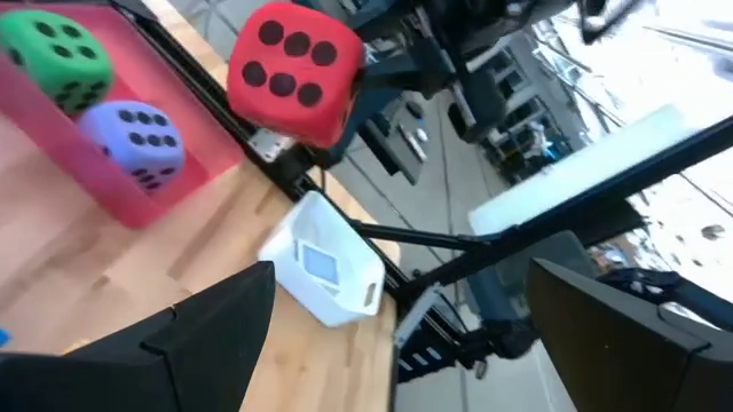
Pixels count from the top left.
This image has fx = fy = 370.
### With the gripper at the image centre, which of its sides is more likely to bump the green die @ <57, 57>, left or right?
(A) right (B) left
B

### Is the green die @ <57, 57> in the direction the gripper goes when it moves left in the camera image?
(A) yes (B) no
A

